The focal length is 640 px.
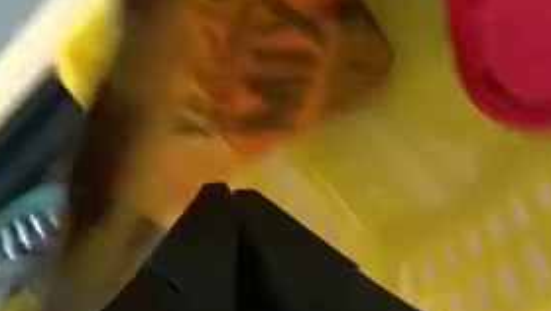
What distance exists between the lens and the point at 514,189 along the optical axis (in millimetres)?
183

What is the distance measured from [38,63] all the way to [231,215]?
14.0 cm

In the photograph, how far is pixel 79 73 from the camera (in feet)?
0.60

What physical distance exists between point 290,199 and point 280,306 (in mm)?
126

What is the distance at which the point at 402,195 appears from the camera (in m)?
0.19

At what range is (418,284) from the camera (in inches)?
7.83

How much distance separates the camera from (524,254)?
0.19 m

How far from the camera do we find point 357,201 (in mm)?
197

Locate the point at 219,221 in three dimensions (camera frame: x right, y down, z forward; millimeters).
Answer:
(-8, 9, 91)

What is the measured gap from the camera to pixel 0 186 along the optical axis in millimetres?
215

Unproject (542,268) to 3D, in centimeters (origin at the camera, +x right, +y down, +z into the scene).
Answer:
(7.0, 3.0, 18.7)

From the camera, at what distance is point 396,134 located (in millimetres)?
188

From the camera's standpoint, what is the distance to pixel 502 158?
0.18 meters

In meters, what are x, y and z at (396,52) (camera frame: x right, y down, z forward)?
(0.032, -0.029, 0.182)
